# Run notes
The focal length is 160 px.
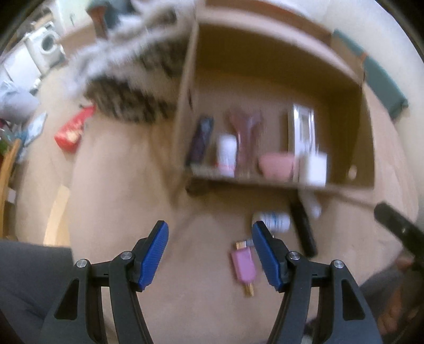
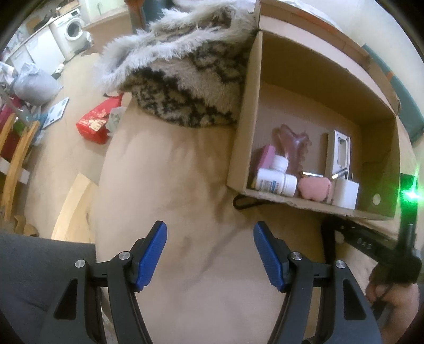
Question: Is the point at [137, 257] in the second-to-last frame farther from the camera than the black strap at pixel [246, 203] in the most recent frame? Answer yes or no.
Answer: No

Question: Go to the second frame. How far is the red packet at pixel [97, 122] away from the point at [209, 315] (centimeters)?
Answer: 87.5 centimetres

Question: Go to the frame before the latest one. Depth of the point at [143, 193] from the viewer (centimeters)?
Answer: 19.2 centimetres

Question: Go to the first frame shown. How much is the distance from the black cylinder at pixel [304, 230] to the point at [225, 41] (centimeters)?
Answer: 27.6 centimetres

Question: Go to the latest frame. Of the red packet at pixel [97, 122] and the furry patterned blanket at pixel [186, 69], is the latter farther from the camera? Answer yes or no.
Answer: No

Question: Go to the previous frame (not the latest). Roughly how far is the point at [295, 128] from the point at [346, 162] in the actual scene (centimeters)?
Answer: 11.8 centimetres

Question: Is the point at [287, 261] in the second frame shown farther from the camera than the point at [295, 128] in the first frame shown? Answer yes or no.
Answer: No

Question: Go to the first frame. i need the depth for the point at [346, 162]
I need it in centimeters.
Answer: 20.9 centimetres

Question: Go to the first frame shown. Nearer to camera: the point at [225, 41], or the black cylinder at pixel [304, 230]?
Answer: The point at [225, 41]

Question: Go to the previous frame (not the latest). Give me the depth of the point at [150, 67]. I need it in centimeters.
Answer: 17.7 centimetres

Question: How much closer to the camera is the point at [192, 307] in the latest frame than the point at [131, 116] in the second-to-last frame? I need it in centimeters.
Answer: 6.9 centimetres

